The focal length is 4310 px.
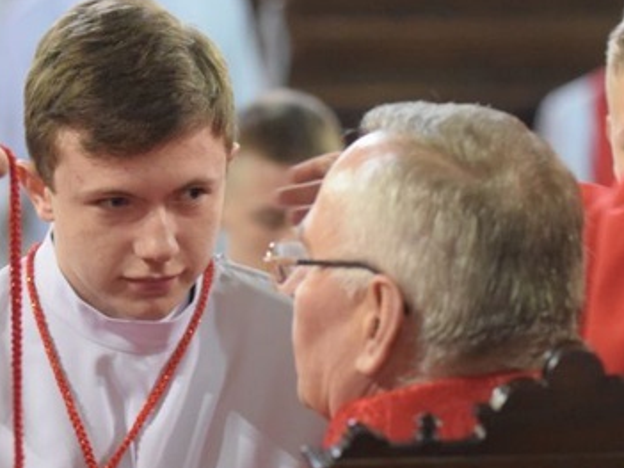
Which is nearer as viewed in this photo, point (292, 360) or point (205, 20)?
point (292, 360)

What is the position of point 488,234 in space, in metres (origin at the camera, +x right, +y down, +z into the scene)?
(0.18, 0.00, 4.38)

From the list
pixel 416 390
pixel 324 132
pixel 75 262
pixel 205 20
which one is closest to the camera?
pixel 416 390

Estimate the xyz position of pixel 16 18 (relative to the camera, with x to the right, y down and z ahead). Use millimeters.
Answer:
(-1180, -860, 17260)

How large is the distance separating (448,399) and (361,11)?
52.9 feet

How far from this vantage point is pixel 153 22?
570cm

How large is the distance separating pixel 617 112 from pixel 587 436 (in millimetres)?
2887

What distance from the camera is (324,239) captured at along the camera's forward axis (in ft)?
15.2

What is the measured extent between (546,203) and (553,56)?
15.1 meters

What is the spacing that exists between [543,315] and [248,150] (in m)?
4.90

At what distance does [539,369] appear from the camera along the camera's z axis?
441 cm

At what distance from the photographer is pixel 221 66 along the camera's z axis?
227 inches

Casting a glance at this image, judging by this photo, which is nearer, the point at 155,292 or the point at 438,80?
the point at 155,292

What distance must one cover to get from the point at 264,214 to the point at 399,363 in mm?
4435

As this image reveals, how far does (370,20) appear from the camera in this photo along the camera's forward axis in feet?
66.4

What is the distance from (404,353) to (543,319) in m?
0.16

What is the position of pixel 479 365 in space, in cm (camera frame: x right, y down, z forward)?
(17, 13, 438)

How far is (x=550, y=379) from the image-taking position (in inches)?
153

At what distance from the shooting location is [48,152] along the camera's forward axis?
5.63 m

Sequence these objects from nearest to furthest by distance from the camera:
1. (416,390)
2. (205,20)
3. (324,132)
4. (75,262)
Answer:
(416,390) → (75,262) → (324,132) → (205,20)

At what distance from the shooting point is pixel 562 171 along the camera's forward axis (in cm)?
447

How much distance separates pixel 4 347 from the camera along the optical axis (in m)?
5.84

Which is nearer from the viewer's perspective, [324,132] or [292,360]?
[292,360]
